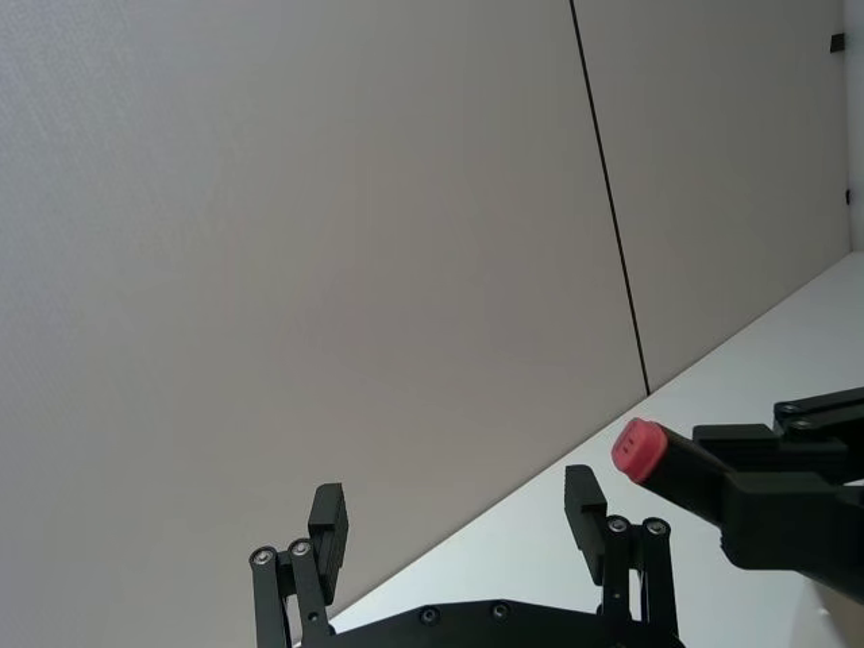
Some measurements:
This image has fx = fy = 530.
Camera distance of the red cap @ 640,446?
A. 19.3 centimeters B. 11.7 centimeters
B. 11.7 centimeters
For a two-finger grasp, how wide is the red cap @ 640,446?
1.0 centimeters
